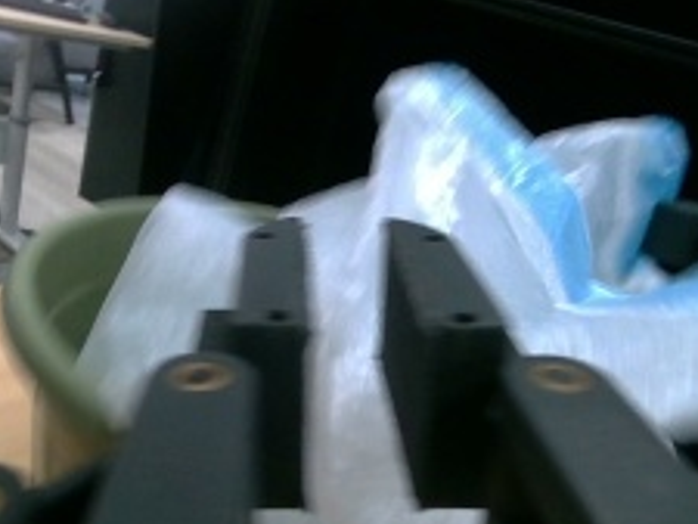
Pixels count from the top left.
| the green bin at column 54, row 289 vs the spot at pixel column 181, row 75 closest | the green bin at column 54, row 289 |
| distance camera to the spot at pixel column 584, row 38 | 1.241 m |
| distance the spot at pixel column 615, row 29 to the spot at pixel column 696, row 246 | 1.051 m |
| proximity winner the spot at pixel column 696, row 246 vs the spot at pixel column 615, row 29 | the spot at pixel column 696, row 246 |
| the spot at pixel column 76, row 26 distance from viewpoint | 1.617 m |
